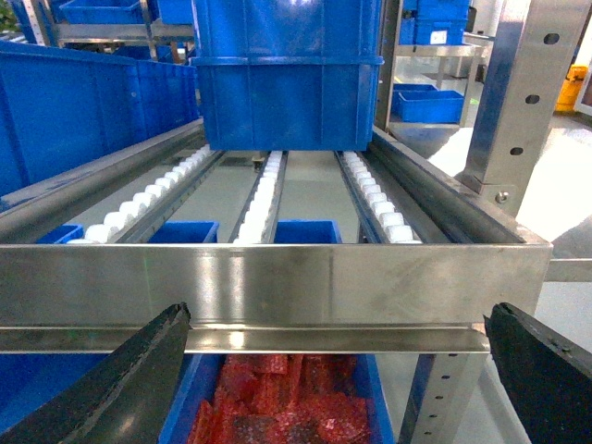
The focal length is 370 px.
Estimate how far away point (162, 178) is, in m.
0.515
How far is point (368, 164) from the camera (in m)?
0.693
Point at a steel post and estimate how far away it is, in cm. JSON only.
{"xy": [517, 102], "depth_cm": 33.4}
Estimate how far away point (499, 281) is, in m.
0.271
